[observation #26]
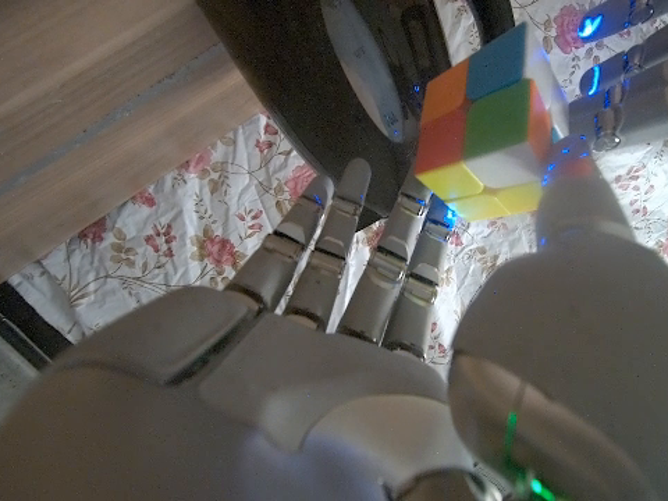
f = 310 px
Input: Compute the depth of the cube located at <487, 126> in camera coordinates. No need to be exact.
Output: That's 0.11 metres.
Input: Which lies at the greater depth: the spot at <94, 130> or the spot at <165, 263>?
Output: It's the spot at <165, 263>.
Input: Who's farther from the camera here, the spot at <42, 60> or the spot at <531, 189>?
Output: Probably the spot at <42, 60>.
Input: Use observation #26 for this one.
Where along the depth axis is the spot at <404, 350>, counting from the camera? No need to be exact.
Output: The camera is 0.12 metres from the spot at <404, 350>.
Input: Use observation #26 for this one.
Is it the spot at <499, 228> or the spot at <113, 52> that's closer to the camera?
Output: The spot at <113, 52> is the nearer one.
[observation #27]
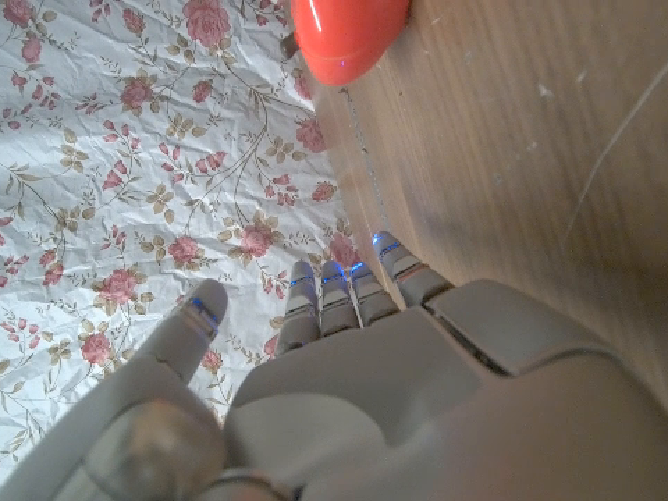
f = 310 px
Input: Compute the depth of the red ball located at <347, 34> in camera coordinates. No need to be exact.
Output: The camera is 0.14 metres from the red ball located at <347, 34>.
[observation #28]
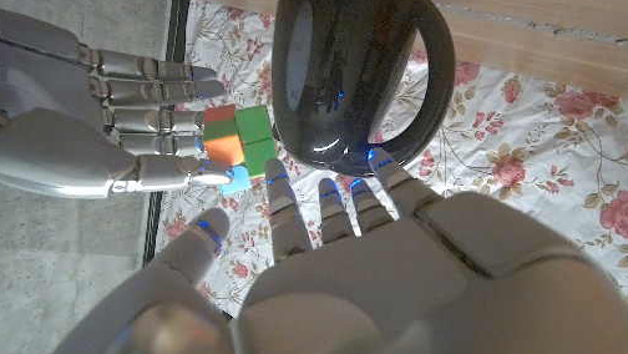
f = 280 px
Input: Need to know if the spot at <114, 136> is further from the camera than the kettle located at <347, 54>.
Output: no
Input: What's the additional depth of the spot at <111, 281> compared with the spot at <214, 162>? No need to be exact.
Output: By about 0.77 metres.
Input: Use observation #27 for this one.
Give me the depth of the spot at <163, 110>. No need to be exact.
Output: About 0.55 metres from the camera.
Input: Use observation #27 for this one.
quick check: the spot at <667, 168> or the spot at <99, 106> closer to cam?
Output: I'd say the spot at <667, 168>.
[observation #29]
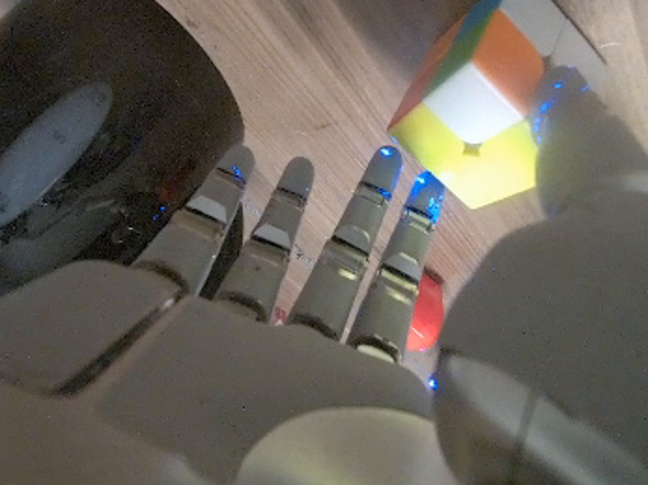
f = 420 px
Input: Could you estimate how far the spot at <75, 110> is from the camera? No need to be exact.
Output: Approximately 0.23 metres.
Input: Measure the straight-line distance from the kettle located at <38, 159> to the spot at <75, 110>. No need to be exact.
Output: ~0.03 metres
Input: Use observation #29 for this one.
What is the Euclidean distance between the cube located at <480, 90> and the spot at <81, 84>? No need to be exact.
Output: Looks like 0.21 metres.
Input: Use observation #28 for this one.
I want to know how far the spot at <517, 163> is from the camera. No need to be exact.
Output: Maybe 0.52 metres.
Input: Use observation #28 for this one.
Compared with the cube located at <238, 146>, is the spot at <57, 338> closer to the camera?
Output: no
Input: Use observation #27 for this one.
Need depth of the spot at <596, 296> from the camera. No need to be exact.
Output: It's 0.10 metres away.
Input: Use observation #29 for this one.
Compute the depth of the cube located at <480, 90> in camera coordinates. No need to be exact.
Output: Its depth is about 0.12 metres.
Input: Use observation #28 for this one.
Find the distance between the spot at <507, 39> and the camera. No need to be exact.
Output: 0.36 metres from the camera.
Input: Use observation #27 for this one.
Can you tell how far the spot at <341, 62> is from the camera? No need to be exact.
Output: The spot at <341, 62> sits about 0.15 metres away.
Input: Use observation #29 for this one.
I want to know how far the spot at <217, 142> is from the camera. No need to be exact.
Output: Its depth is about 0.30 metres.
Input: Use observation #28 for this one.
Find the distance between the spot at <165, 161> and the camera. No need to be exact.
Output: That's 0.19 metres.
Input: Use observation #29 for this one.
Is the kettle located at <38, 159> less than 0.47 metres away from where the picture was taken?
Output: yes
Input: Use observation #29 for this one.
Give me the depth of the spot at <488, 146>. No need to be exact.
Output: That's 0.14 metres.
